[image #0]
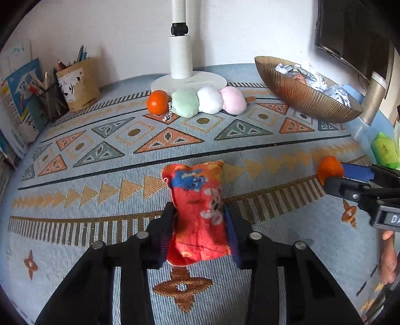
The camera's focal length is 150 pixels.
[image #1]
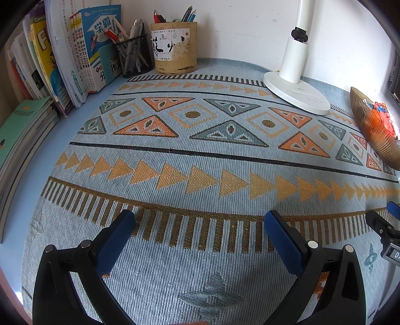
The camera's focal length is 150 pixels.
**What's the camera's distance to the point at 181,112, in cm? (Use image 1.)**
19 centimetres

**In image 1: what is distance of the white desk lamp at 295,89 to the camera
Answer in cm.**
22 centimetres

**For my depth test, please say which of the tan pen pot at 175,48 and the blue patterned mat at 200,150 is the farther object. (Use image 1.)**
the tan pen pot

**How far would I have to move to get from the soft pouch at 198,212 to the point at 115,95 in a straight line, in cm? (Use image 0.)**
34 centimetres

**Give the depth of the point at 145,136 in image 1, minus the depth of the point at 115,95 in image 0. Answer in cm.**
-13 centimetres

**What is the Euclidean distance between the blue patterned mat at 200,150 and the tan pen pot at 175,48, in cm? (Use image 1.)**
22 centimetres

